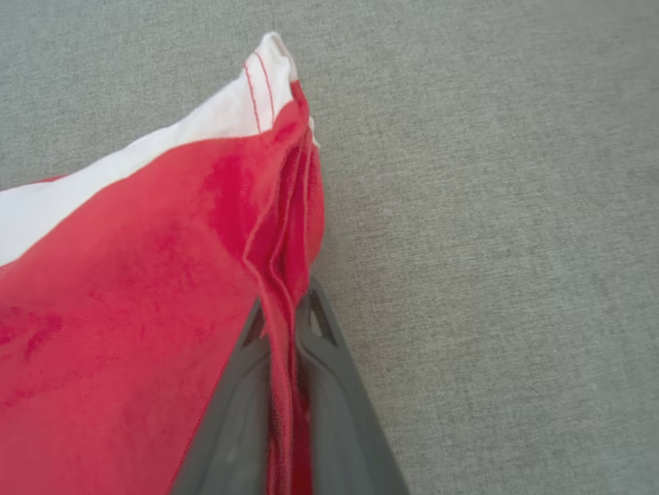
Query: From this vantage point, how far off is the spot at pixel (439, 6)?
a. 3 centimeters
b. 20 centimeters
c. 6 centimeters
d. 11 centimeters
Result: b.
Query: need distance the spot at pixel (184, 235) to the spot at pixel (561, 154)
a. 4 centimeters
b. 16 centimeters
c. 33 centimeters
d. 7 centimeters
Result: b.
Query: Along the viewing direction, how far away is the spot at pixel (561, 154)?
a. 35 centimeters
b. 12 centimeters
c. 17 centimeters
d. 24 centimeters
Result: c.
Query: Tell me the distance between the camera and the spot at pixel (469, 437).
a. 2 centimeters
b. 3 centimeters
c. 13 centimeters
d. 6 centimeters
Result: c.
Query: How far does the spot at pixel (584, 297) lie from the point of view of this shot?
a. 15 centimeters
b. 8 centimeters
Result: a.
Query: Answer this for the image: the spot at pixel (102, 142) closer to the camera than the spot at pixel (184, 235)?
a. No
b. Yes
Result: a.
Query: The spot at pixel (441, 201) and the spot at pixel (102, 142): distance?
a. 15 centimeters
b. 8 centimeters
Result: a.
